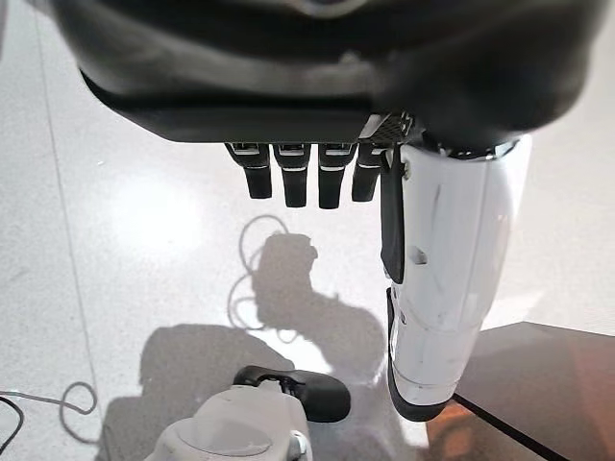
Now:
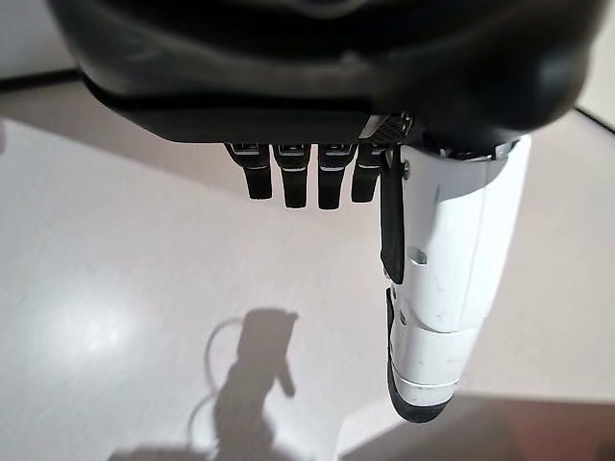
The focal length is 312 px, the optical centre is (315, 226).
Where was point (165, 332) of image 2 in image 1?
[233, 214]
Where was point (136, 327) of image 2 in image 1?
[207, 205]
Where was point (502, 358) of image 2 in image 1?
[581, 295]
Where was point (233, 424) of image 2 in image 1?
[294, 305]
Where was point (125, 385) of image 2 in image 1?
[197, 255]
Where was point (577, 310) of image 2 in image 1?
out of view
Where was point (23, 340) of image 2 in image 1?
[106, 201]
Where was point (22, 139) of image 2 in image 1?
out of view
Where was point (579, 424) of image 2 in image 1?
out of view
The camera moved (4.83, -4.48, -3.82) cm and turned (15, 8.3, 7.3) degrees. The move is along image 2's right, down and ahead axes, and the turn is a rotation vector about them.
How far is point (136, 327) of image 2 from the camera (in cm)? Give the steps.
Same point in image 1: (207, 205)
Lens distortion: small
With the camera's turn undone = (207, 205) rotated by (-15, -8.3, -7.3) degrees = (153, 307)
Parallax in y = 307 - 327 = -20 px
Pixels from centre = 307 - 226 = 81 px
Depth = (focal length * move down - pixels from centre * move ahead) / parallax = (312 * (-4.48) - 81 * (-3.82)) / (-20) = (-1397.76 - (-309.42)) / (-20) = -1088.34 / (-20) = 54.4 cm
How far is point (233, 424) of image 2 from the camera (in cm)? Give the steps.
Same point in image 1: (294, 305)
Lens distortion: small
With the camera's turn undone = (294, 305) rotated by (-15, -8.3, -7.3) degrees = (260, 409)
Parallax in x = 260 - 233 = 27 px
Pixels from centre = 260 - 315 = -55 px
Depth = (focal length * move right - pixels from centre * move ahead) / parallax = (312 * 4.83 - (-55) * (-3.82)) / 27 = (1506.96 - 210.1) / 27 = 1296.86 / 27 = 48.0 cm
